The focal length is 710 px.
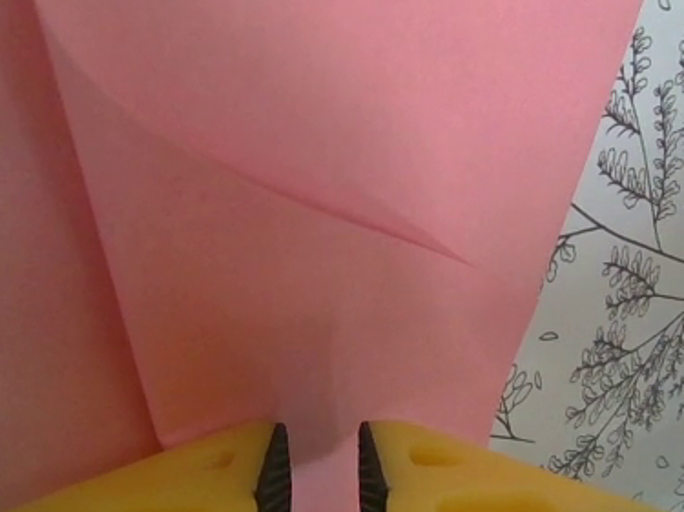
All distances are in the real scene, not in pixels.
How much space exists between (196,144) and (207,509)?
0.123 ft

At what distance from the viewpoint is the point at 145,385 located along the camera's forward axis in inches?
3.25

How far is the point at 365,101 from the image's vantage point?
0.09m

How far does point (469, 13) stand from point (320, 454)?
0.212ft

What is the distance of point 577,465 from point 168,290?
96 mm

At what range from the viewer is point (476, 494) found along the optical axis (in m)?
0.07

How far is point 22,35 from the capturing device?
6.5cm

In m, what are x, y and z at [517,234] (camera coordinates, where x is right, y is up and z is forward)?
(0.027, 0.004, 0.114)

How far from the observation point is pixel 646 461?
157 mm

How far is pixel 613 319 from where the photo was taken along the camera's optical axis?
0.14m

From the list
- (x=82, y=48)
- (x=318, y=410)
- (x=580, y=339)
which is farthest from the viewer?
(x=580, y=339)

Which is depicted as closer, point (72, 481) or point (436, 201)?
point (72, 481)

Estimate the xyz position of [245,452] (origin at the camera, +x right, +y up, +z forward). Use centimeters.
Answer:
(-1.1, -2.2, 8.1)

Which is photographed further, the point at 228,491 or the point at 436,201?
the point at 436,201

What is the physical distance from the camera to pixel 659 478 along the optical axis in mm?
163

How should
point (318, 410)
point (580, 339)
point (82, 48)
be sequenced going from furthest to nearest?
point (580, 339)
point (318, 410)
point (82, 48)

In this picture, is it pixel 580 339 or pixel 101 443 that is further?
pixel 580 339

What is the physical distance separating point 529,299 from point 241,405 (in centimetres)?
5.3

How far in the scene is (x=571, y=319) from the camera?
128 millimetres

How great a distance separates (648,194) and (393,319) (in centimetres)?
6.1

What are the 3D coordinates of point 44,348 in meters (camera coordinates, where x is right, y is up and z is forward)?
(-0.031, -0.010, 0.075)

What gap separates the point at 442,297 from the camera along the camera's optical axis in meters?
0.11
